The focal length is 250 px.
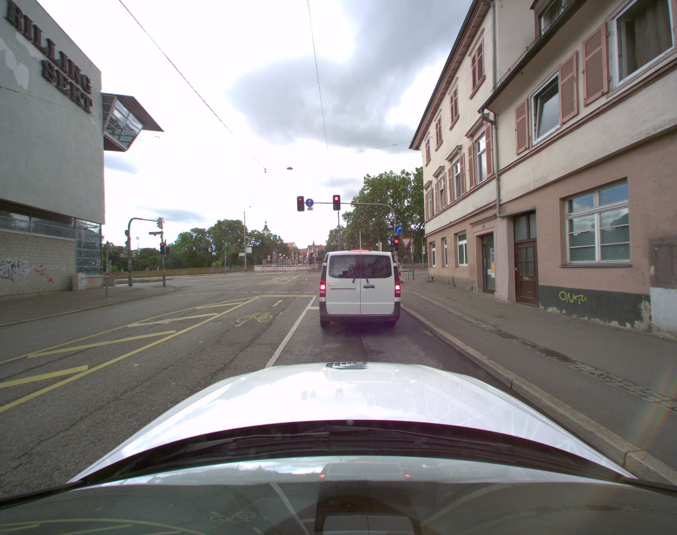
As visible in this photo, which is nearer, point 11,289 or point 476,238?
point 476,238

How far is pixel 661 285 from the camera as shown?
15.4 feet

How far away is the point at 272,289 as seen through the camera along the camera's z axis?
14.8 meters

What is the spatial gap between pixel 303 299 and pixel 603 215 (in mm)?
9553

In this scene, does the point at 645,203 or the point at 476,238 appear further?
the point at 476,238

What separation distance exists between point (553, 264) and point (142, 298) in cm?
1763

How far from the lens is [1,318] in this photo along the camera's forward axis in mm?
8634

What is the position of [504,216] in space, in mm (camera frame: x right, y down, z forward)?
(5774, -1761, 9093)

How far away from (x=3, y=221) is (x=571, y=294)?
23633mm

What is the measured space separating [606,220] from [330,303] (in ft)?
21.6

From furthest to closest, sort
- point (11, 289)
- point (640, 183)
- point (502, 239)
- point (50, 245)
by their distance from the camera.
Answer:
point (50, 245), point (11, 289), point (502, 239), point (640, 183)

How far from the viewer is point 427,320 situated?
6.34 meters

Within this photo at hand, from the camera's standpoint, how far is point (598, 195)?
19.6ft

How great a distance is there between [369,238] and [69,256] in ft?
135

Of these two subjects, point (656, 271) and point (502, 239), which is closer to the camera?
point (656, 271)

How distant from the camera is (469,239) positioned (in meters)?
12.0

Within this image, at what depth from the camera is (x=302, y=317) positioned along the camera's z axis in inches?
290

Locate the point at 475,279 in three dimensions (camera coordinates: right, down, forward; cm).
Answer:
(597, 61, 1144)

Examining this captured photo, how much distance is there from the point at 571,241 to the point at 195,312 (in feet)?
37.0

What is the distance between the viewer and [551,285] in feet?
23.5

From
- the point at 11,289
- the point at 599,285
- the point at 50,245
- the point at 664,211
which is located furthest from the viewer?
the point at 50,245

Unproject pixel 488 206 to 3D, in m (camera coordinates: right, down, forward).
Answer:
(5.73, -2.30, 9.98)

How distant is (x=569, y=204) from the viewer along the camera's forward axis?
22.4 ft
